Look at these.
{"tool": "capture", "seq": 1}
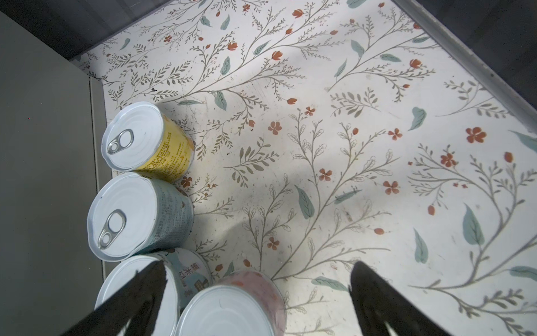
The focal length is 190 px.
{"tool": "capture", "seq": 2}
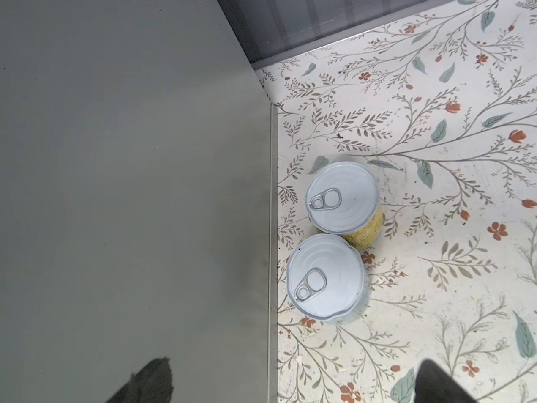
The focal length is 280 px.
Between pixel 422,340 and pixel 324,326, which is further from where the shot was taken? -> Pixel 324,326.
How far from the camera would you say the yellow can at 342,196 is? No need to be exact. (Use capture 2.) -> 28 cm.
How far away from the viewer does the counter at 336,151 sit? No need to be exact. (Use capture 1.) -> 22 cm.
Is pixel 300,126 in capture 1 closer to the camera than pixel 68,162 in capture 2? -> Nope.
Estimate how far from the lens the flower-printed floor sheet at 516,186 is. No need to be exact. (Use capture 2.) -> 27 cm.
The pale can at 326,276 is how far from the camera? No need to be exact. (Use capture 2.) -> 26 cm.
